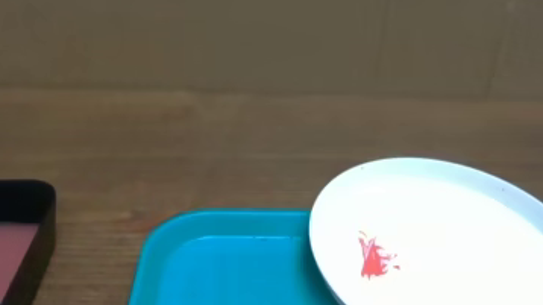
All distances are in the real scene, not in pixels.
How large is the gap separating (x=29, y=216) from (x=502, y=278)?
13.41 inches

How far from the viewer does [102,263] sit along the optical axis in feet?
1.128

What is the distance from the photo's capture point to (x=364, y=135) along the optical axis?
528 mm

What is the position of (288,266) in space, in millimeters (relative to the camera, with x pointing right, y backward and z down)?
(12, -346, 80)

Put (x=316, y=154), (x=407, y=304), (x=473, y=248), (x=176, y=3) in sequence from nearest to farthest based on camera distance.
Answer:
(x=407, y=304) < (x=473, y=248) < (x=316, y=154) < (x=176, y=3)

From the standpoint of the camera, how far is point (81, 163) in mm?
457

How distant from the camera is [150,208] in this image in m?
0.401

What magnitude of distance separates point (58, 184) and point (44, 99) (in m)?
0.194

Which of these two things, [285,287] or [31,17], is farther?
[31,17]

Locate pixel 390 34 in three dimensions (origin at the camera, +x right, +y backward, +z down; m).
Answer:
(0.141, -0.594, -0.141)

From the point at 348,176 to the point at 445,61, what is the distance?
30.9 cm

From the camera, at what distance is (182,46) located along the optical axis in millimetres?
592

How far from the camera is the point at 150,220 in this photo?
38.7 cm

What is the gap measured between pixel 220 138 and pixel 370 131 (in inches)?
6.42

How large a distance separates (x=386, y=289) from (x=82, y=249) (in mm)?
216

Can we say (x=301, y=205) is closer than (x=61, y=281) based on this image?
No

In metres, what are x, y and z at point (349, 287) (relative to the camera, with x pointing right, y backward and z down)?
(0.049, -0.313, 0.086)

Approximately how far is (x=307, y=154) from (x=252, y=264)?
0.171 m

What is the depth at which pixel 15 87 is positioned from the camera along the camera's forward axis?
1.980ft

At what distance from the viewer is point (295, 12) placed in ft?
1.897

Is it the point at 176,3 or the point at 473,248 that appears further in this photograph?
the point at 176,3

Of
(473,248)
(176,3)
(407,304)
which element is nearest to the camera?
(407,304)

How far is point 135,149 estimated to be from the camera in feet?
1.589
